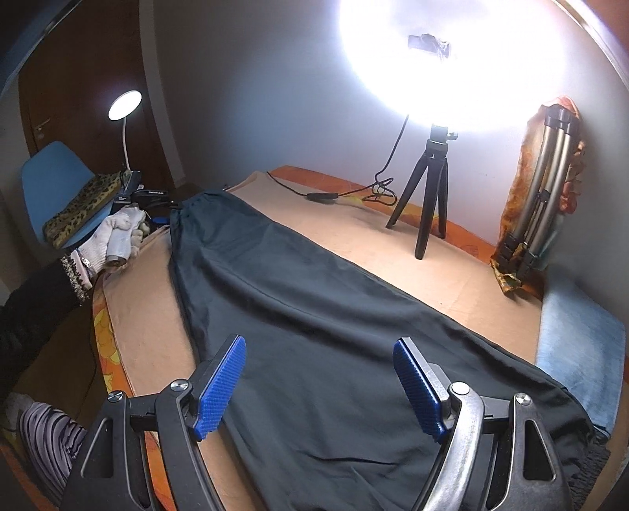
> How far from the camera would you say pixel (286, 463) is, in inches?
Depth: 6.6 inches.
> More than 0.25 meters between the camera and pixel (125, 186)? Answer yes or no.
yes
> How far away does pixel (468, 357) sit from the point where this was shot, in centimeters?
I'd estimate 22.7 centimeters.
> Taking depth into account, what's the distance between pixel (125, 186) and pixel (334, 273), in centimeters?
Looks like 74.3 centimeters.
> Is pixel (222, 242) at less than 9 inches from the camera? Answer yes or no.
no
